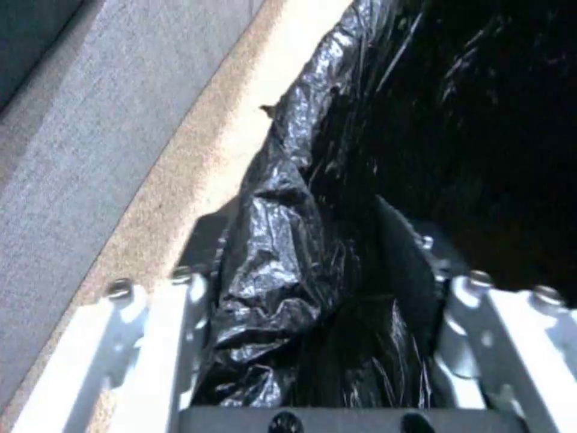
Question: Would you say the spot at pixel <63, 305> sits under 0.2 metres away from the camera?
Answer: No.

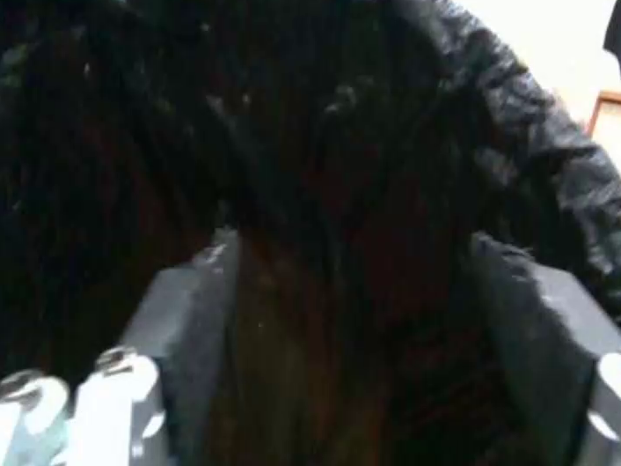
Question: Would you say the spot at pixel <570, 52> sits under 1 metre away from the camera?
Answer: Yes.

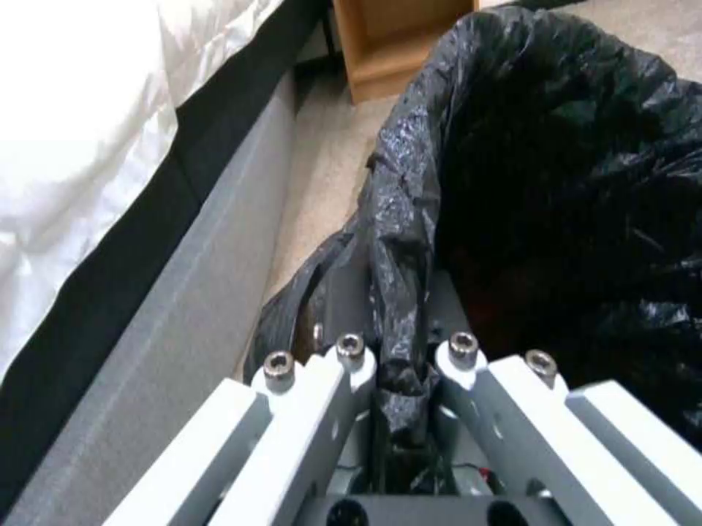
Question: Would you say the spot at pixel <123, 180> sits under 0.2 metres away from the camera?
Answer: No.

